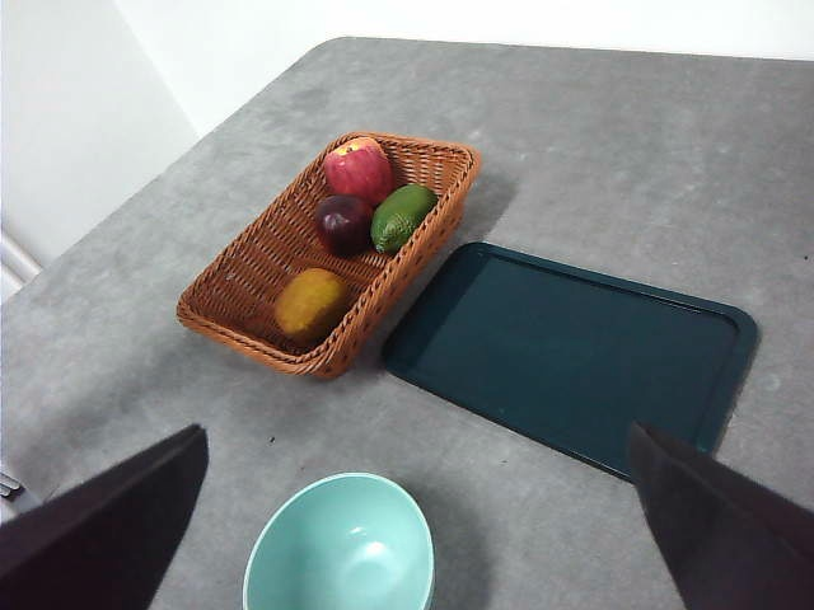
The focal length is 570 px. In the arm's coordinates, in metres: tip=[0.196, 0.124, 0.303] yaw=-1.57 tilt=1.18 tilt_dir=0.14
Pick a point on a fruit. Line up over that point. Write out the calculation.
Fruit: at (310, 300)
Going straight down, the gripper lands: below the picture
Gap right in the picture: about -0.163 m
Gap up in the picture: about 0.289 m
Picture right, in the arm's axes = (cos(yaw), sin(yaw)) = (cos(-1.57), sin(-1.57)) = (0.001, -1.000)
Picture up, in the arm's axes = (-sin(yaw), cos(yaw)) = (1.000, 0.001)
Move = gap right * picture right + gap up * picture up = -0.163 * (0.001, -1.000) + 0.289 * (1.000, 0.001) = (0.289, 0.163) m
Target = tip + move = (0.196, 0.124) + (0.289, 0.163) = (0.485, 0.287) m
Distance to move = sqrt(0.289^2 + 0.163^2) = 0.332 m
Lined up before moving (within 0.02 m)? 0.332 >= 0.02, so no
